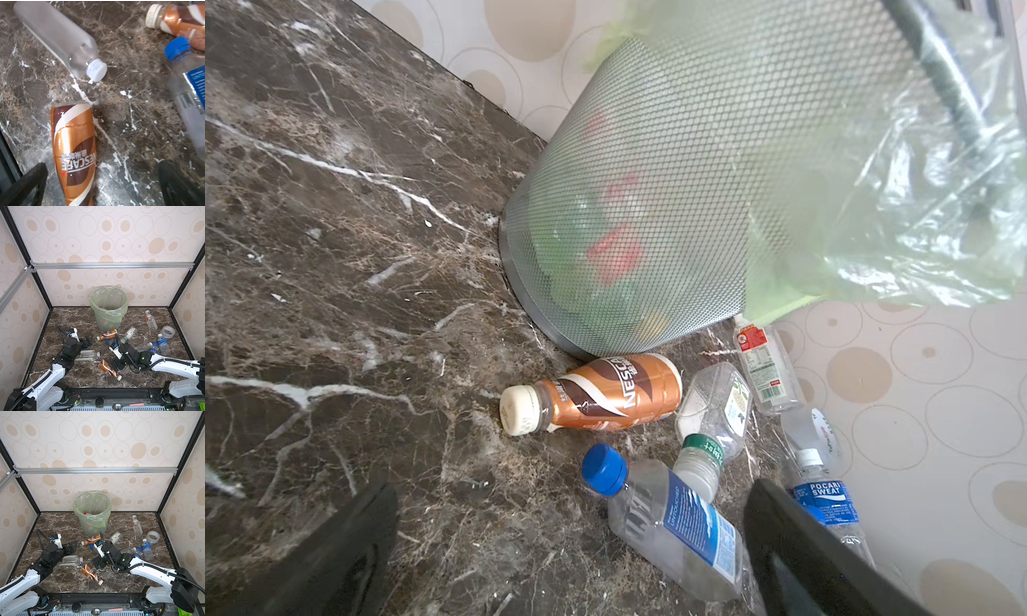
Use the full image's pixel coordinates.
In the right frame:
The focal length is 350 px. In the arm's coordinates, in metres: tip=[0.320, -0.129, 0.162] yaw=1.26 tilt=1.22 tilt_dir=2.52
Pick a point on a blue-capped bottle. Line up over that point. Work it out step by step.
Blue-capped bottle: pixel (668, 523)
Spot straight below the gripper: (379, 544)
Error right in the image ≈ 0.179 m
Error up in the image ≈ 0.014 m
Image right, in the arm's axes = (cos(yaw), sin(yaw)) = (cos(1.26), sin(1.26)) = (0.306, 0.952)
Image up, in the arm's axes = (-sin(yaw), cos(yaw)) = (-0.952, 0.306)
Move = error right * image right + error up * image up = 0.179 * (0.306, 0.952) + 0.014 * (-0.952, 0.306) = (0.041, 0.175) m
Target = tip + move = (0.320, -0.129) + (0.041, 0.175) = (0.361, 0.046) m
Length of the move = sqrt(0.041^2 + 0.175^2) = 0.180 m
Lined up to begin with (within 0.02 m)? 0.180 >= 0.02, so no
